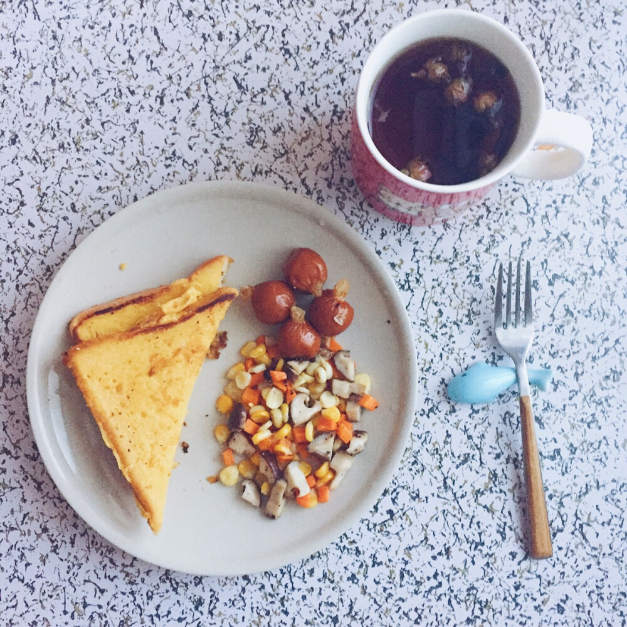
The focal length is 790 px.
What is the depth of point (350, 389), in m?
0.466
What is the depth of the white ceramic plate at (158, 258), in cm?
46.4
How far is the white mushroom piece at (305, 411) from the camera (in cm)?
46.7
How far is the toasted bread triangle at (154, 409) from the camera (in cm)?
45.6
